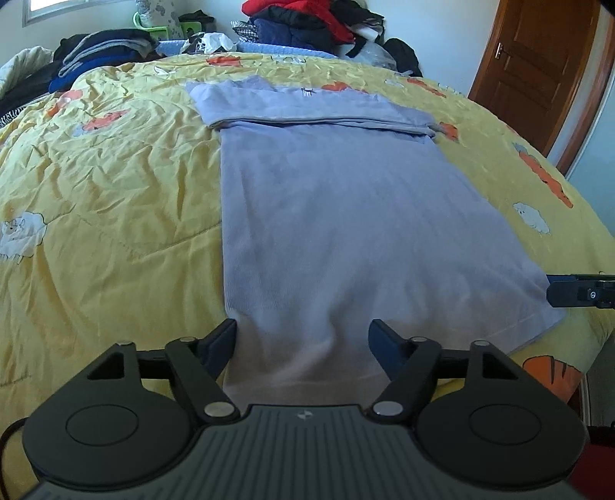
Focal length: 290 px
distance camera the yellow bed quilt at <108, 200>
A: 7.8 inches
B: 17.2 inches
A: 7.8 inches
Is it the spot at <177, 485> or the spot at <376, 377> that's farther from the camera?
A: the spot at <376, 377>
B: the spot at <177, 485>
A: the spot at <376, 377>
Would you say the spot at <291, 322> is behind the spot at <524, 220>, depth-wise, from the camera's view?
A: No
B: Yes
A: No
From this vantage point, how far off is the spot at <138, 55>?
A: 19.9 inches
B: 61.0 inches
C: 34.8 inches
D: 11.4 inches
A: 19.9 inches
